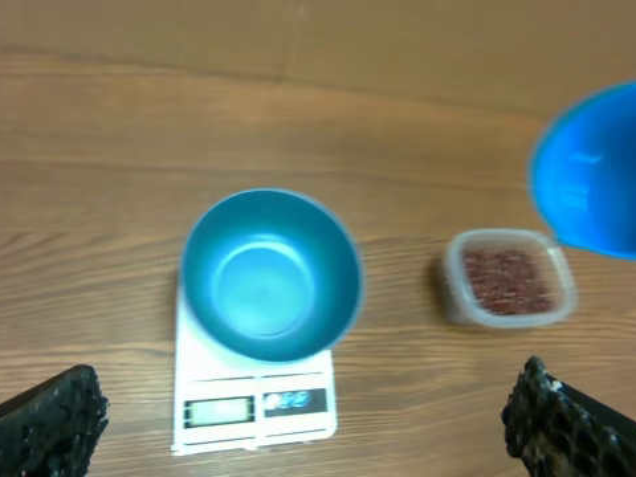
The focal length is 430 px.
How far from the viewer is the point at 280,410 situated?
417 mm

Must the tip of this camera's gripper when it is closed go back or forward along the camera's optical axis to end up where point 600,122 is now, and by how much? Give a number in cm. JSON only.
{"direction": "forward", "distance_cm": 13.1}

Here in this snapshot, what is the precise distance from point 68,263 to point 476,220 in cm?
52.2

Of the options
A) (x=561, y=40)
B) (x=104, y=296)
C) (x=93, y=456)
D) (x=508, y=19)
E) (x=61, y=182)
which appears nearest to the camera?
(x=93, y=456)

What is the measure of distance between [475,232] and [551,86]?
0.383 meters

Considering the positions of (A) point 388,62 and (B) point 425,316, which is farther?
(A) point 388,62

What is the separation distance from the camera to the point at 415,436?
0.464 meters

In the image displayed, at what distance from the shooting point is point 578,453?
7.8 cm

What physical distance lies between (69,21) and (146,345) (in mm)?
394

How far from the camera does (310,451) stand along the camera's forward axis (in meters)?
0.426

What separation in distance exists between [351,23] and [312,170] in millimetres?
198

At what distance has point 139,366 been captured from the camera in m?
0.414

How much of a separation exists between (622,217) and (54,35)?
61.2cm

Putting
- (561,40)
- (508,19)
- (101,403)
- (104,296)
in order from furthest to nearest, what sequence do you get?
(561,40) > (508,19) > (104,296) > (101,403)

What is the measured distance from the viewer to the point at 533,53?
2.127ft

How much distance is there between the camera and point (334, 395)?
45.7cm

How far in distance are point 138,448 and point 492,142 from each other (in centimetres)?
65.5

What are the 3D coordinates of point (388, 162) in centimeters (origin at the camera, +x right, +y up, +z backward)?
(10.2, 11.0, -62.3)

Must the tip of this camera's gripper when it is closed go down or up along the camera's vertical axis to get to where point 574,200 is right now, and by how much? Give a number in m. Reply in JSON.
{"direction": "up", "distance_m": 0.055}

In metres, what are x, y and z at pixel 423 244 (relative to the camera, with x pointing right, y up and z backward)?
(0.141, -0.008, -0.577)

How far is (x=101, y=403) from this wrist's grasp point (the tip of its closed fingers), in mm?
48

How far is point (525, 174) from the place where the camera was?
27.54 inches

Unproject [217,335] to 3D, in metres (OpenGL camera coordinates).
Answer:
(-0.089, -0.087, -0.383)

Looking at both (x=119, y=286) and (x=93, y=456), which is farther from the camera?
(x=119, y=286)

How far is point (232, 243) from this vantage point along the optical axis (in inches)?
17.61

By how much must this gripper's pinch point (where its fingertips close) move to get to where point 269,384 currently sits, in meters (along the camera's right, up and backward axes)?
(-0.046, -0.110, -0.327)

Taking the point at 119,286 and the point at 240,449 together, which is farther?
the point at 119,286
